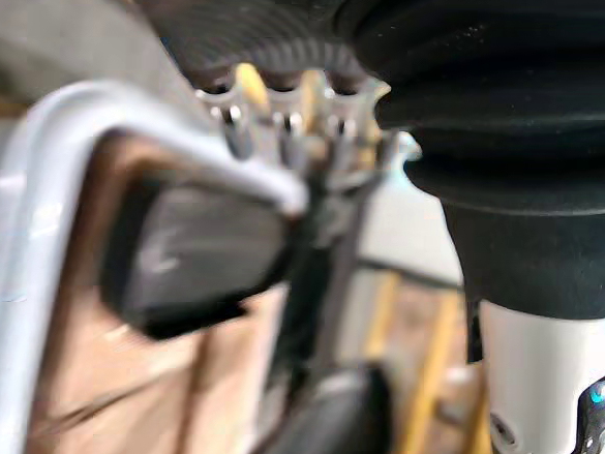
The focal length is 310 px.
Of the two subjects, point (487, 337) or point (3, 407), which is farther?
point (3, 407)

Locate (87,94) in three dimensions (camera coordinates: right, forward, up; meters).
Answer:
(-0.124, 0.183, 0.076)

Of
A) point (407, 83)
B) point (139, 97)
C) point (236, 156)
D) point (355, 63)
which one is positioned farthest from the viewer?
point (139, 97)

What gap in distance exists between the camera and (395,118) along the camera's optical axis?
72 mm

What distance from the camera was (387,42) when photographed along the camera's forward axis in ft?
0.210

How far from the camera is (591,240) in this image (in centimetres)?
6.5

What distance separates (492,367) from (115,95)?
0.243 m

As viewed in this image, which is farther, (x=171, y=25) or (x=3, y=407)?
(x=3, y=407)

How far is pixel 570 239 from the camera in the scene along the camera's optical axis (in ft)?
0.220

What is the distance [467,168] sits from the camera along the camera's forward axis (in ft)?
0.221

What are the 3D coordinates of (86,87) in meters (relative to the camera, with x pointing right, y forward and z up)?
(-0.126, 0.184, 0.081)

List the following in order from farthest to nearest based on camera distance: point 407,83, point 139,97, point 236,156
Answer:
point 139,97 → point 236,156 → point 407,83

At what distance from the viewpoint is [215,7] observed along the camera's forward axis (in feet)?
0.250

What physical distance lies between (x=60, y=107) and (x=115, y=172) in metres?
0.045

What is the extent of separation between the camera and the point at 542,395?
9.7 cm

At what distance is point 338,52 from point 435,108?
0.137 feet

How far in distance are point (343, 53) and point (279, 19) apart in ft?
0.069

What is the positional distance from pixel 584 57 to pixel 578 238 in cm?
3.7

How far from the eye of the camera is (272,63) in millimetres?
100

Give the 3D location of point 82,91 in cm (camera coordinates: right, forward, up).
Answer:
(-12.6, 18.1, 7.8)

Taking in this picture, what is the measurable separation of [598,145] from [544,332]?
0.176ft

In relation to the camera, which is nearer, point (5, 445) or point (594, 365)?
point (594, 365)

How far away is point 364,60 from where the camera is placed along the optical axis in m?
0.073
